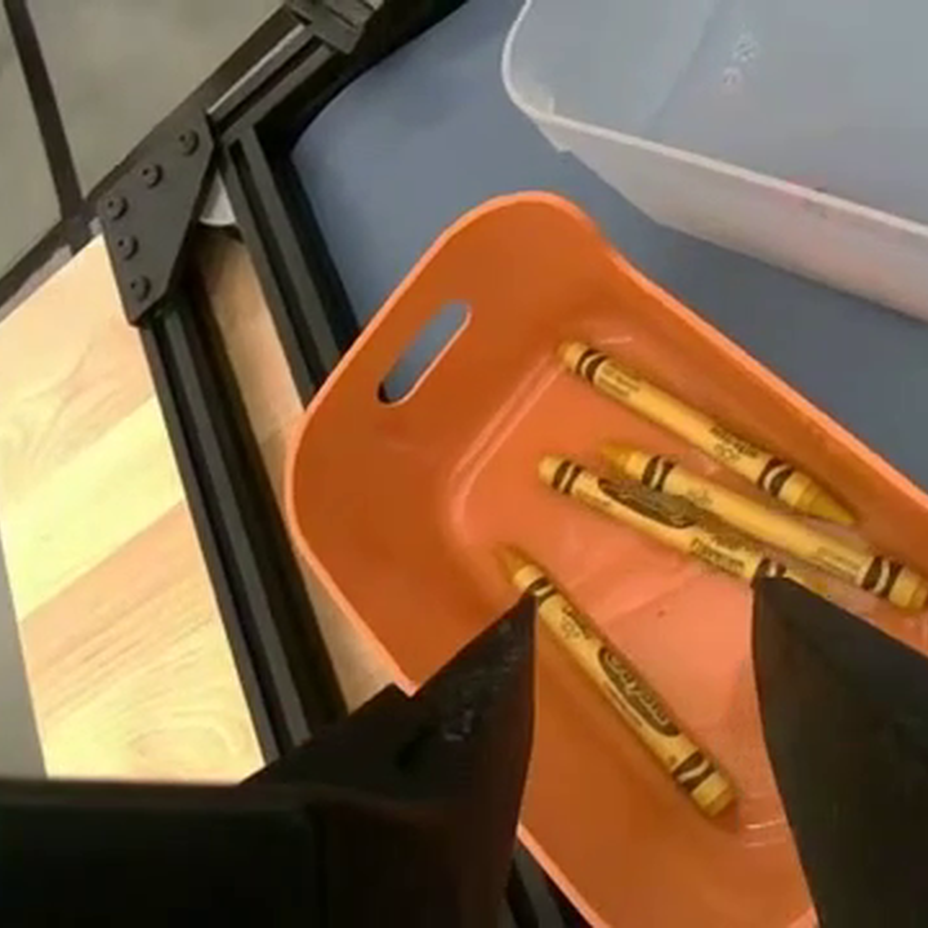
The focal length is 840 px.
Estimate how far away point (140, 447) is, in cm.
32.5
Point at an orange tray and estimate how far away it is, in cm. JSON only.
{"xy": [416, 491], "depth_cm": 24.0}
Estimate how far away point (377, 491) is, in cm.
22.9
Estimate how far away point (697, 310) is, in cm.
23.6
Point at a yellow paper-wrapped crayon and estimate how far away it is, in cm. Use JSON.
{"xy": [880, 576], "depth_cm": 19.4}
